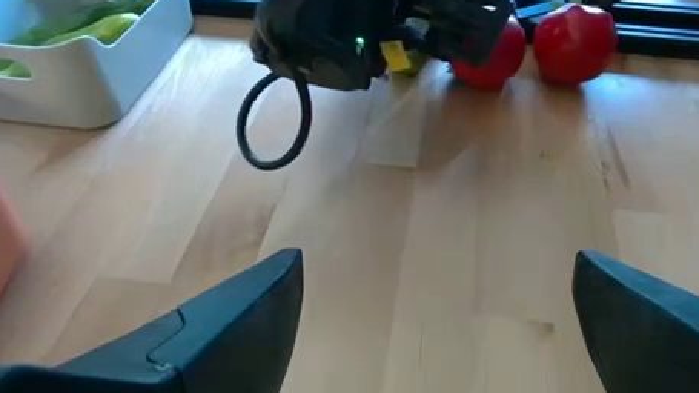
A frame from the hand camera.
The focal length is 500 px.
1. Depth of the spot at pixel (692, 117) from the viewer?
Around 39.0 cm.
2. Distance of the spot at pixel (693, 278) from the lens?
Depth: 29.3 cm.
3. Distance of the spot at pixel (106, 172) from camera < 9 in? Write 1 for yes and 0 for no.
0
